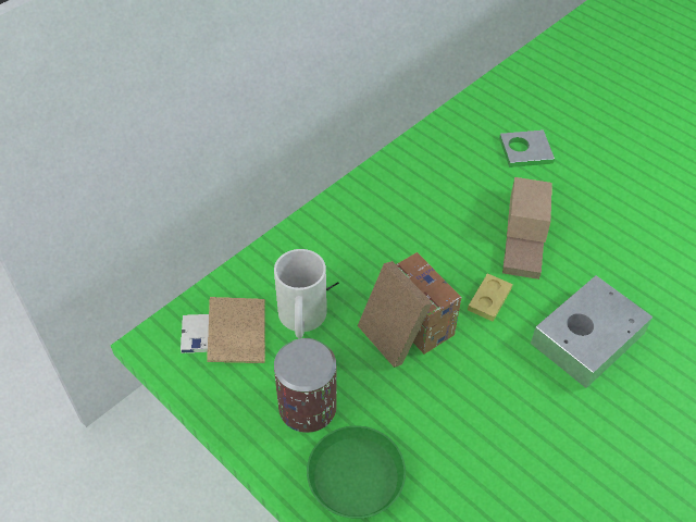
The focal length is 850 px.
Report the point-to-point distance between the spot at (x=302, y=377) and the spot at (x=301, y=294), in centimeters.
14.0 centimeters.
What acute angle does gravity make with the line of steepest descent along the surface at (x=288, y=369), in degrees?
90 degrees.
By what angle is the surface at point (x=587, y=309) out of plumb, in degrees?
88 degrees.
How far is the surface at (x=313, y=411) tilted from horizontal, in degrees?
90 degrees.
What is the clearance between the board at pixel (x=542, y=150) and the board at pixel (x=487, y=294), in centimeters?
23.1 centimeters.
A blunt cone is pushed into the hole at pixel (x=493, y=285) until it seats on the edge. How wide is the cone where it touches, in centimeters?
1.9 centimeters.
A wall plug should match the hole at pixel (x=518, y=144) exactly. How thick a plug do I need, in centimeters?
3.4 centimeters.
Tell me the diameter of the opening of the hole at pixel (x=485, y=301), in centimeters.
1.9 centimeters.
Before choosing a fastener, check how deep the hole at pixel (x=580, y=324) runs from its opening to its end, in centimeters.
3.1 centimeters.
